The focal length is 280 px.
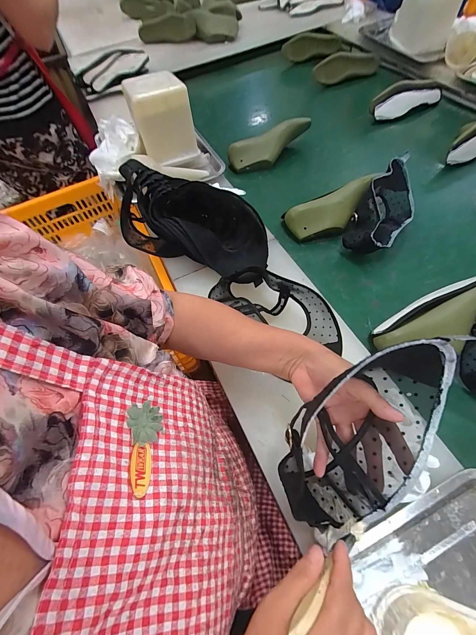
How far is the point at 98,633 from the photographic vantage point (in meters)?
0.172

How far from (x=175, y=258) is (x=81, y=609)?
1.784 ft

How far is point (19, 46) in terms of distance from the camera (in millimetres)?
793

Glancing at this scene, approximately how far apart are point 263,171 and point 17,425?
34.95 inches

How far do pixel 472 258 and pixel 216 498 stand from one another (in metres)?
0.694

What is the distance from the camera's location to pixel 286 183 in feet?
2.619

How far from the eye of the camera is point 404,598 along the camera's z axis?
0.309m

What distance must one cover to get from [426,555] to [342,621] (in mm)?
193

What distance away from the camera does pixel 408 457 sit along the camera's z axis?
0.928 feet

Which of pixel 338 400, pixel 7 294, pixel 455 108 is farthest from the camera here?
pixel 455 108

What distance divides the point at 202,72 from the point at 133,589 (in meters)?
1.720

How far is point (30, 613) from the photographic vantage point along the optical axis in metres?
0.150

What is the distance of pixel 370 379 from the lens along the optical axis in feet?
0.998

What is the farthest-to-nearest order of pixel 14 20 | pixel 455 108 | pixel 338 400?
pixel 455 108
pixel 14 20
pixel 338 400

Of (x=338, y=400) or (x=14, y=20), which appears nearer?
(x=338, y=400)

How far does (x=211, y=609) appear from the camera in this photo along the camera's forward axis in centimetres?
23.1

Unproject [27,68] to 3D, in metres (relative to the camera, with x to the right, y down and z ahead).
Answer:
(-0.624, -0.738, 0.819)

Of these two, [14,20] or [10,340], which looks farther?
[14,20]

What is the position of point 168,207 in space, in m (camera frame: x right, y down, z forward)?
(-0.154, -0.242, 0.615)

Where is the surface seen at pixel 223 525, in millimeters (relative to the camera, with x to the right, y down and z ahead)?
(-15, 204, 275)

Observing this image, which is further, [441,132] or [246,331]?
[441,132]

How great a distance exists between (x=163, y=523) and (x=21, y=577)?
9.3 centimetres

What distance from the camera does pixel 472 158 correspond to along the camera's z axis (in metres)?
0.801
